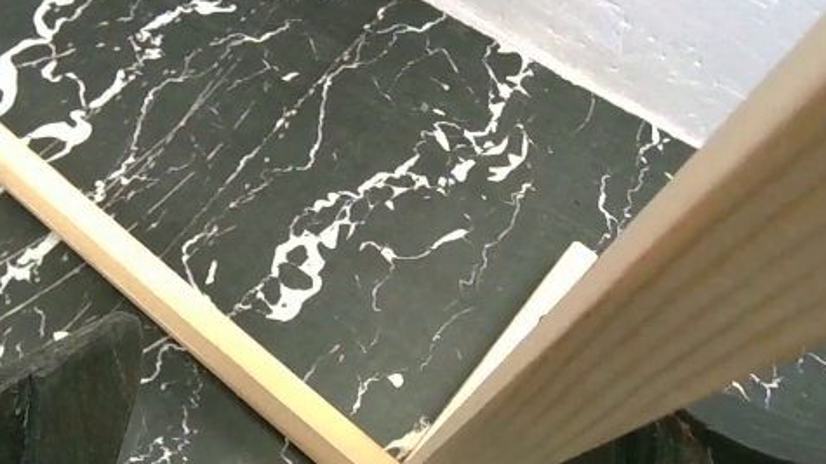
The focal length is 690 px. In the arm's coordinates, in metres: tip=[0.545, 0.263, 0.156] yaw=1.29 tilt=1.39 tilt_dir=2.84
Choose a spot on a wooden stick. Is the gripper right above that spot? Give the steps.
Wooden stick: at (259, 379)
Spot straight below the gripper: (316, 440)
Offset right in the image ≈ -0.020 m
Offset up in the image ≈ 0.020 m
Image right, in the arm's axes = (cos(yaw), sin(yaw)) = (cos(1.29), sin(1.29)) = (0.277, 0.961)
Image up, in the arm's axes = (-sin(yaw), cos(yaw)) = (-0.961, 0.277)
Move = offset right × image right + offset up × image up = -0.020 × (0.277, 0.961) + 0.020 × (-0.961, 0.277) = (-0.025, -0.014) m
Goal = tip + move = (0.545, 0.263) + (-0.025, -0.014) = (0.520, 0.249) m
Length of the move = √((-0.025)² + (-0.014)²) = 0.029 m
Lined up (within 0.02 m)? 0.029 ≥ 0.02, so no
